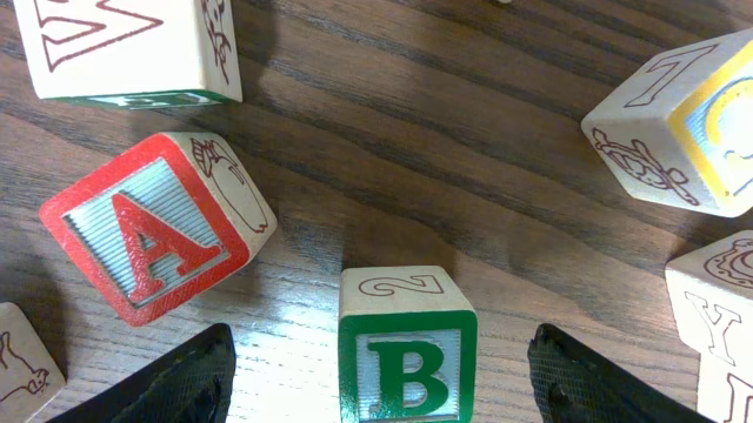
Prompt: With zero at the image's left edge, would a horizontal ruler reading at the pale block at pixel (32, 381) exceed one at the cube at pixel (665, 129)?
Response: No

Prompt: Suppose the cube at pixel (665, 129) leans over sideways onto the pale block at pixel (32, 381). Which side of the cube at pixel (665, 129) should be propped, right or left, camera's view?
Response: Left

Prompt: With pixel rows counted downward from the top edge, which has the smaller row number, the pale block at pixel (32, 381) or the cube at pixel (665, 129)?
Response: The cube

